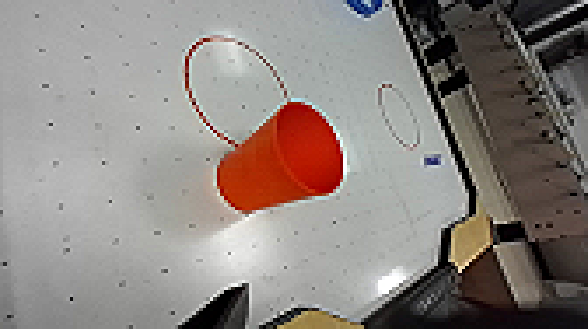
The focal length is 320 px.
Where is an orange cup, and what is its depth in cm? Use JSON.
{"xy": [281, 169], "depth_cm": 20.3}
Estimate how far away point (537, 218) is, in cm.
159.8
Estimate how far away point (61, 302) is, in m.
0.167
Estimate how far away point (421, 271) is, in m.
0.427
